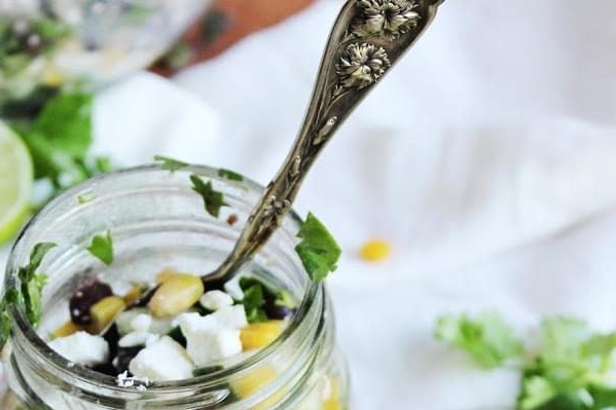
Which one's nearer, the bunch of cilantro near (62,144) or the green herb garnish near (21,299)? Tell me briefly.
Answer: That's the green herb garnish.
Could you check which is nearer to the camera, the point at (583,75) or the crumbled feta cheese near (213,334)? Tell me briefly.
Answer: Pretty sure it's the crumbled feta cheese near (213,334).
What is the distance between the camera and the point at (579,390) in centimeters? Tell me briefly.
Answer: About 45.7cm.
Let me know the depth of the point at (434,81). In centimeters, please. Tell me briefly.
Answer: Its depth is about 55.2cm.
